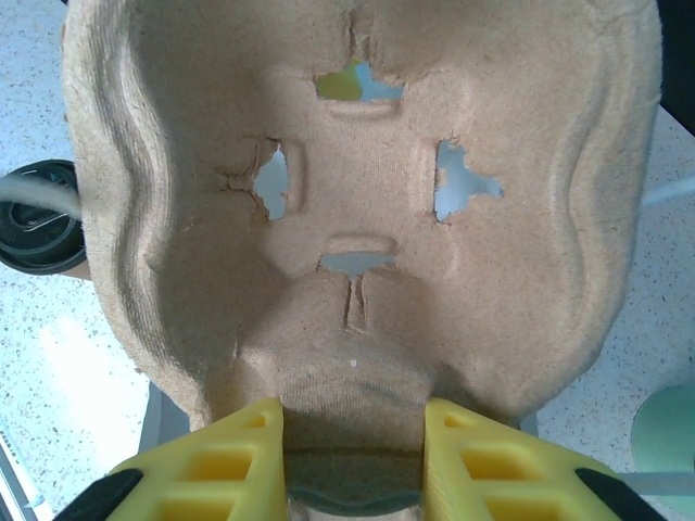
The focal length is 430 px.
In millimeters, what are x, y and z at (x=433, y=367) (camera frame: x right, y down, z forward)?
(18, 22, 90)

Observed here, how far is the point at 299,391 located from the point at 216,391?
1.8cm

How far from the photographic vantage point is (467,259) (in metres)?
0.099

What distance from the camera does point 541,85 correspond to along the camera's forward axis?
82mm

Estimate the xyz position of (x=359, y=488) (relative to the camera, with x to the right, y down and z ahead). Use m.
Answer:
(0.002, 0.046, 0.087)

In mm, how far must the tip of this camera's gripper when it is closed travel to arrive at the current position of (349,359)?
18

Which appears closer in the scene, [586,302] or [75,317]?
[586,302]

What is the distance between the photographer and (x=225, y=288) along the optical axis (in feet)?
0.310

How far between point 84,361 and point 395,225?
37.9 centimetres

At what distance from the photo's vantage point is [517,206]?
8.9cm

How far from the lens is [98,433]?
35.8cm

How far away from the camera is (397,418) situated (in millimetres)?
85

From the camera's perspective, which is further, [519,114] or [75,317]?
[75,317]

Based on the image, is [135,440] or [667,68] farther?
[667,68]

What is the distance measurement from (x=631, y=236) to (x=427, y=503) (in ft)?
0.206

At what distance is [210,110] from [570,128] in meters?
0.072

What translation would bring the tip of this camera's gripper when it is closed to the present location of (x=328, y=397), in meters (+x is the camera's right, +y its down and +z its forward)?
(-0.005, -0.008, -0.008)

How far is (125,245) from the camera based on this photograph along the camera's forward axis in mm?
80

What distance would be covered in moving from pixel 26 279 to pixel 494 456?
458mm

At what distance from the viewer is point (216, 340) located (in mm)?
91

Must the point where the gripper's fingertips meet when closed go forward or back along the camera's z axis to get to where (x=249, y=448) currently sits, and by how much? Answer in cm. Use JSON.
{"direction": "back", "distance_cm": 2.2}

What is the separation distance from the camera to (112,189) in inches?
3.07

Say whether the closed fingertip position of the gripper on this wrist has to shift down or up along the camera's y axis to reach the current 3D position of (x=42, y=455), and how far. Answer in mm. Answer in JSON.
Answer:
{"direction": "down", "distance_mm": 125}

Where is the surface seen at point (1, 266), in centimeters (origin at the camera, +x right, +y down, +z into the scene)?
(-32.7, 0.2, 39.5)

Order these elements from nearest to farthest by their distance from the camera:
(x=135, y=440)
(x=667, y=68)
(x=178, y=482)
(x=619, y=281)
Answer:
(x=178, y=482), (x=619, y=281), (x=135, y=440), (x=667, y=68)

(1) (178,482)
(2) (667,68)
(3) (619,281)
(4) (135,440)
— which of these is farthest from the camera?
(2) (667,68)
